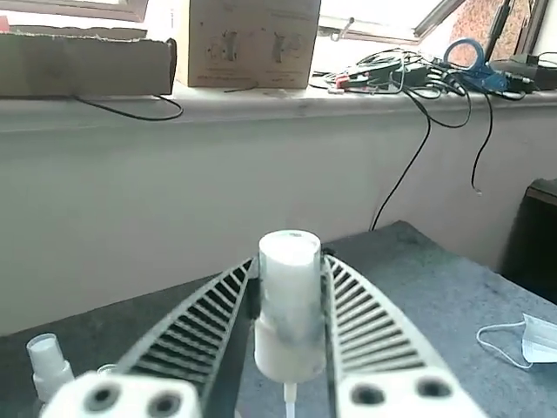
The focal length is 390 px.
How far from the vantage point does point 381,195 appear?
738 millimetres

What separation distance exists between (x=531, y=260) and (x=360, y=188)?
2.562 feet

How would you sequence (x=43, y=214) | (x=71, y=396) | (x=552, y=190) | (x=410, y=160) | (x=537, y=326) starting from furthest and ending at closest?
(x=552, y=190)
(x=410, y=160)
(x=537, y=326)
(x=43, y=214)
(x=71, y=396)

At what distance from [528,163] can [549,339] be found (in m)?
0.669

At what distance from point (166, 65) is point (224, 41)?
0.468 feet

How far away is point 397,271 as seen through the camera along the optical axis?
2.170ft

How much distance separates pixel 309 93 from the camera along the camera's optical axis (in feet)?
1.795

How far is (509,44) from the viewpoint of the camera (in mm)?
1079

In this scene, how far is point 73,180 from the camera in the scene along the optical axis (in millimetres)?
419

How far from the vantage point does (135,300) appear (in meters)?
0.531

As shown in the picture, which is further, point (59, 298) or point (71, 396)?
point (59, 298)

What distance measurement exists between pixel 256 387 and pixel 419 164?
52.5 centimetres

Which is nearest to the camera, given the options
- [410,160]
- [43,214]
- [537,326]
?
[43,214]

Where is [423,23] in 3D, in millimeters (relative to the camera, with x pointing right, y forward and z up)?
(454, 1236, 578)

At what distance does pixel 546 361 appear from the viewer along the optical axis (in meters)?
0.468

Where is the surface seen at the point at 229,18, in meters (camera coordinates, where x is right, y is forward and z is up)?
(-0.059, 0.474, 0.228)

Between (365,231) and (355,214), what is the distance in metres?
0.057

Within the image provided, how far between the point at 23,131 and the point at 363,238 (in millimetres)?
576

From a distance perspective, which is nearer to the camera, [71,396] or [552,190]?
[71,396]

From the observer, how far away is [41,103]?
35.1 centimetres

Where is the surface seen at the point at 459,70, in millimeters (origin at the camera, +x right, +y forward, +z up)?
(351, 767, 267)

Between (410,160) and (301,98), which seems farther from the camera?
(410,160)

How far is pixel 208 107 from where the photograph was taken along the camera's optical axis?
451 mm
